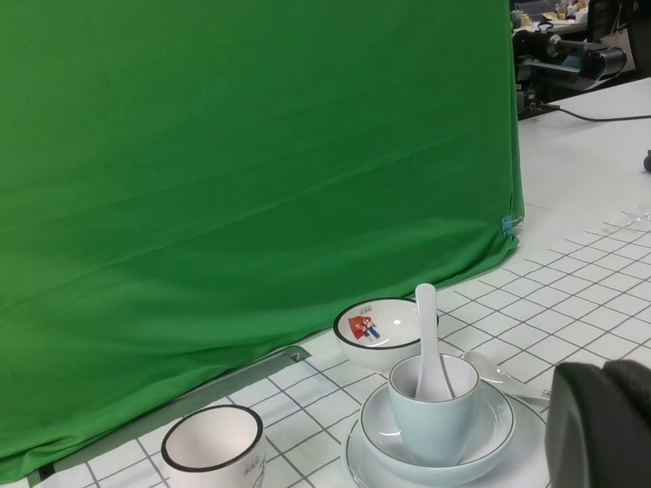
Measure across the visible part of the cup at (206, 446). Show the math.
True size ≈ 7.8 cm
Edges: (161, 446), (265, 446)
Apparent size = 265 - 161 = 104 px
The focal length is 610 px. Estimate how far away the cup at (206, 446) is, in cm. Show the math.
Depth = focal length · true size / apparent size = 610 · 7.8 / 104 = 45.8 cm
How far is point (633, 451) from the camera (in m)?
0.087
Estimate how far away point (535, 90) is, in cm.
183.0
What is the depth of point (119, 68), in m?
0.561
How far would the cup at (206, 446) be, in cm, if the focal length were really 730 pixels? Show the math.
Depth = focal length · true size / apparent size = 730 · 7.8 / 104 = 54.8 cm
